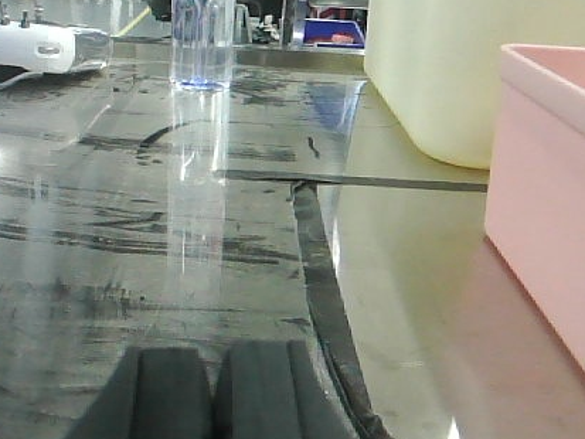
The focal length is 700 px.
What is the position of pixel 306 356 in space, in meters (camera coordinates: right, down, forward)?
(0.002, 0.019, 0.099)

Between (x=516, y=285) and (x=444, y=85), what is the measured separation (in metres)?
0.187

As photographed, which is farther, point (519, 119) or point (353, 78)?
point (353, 78)

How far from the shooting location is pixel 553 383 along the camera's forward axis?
286mm

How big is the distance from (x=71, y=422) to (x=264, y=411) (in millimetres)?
165

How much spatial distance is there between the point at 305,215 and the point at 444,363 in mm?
149

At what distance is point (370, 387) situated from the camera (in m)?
0.270

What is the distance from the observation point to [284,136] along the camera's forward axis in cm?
56.3

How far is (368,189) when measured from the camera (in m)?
0.464

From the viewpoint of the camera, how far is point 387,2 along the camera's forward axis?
664 millimetres

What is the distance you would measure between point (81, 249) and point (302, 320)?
12.1cm

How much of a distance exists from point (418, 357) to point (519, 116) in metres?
0.143

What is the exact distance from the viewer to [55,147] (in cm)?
48.5

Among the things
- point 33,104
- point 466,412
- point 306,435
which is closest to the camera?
point 306,435

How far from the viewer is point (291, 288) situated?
0.332 metres

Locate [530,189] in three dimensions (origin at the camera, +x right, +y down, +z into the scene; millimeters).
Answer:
(112, -15, 348)

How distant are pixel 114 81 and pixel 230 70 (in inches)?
4.67

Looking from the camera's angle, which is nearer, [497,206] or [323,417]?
[323,417]

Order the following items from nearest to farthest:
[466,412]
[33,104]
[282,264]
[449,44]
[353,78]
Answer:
[466,412] → [282,264] → [449,44] → [33,104] → [353,78]

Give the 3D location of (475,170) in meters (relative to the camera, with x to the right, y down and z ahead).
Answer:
(0.128, -0.034, 0.511)

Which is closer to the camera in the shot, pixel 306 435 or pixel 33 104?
pixel 306 435

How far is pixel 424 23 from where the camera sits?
0.517 meters

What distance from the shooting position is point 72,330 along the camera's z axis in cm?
27.9
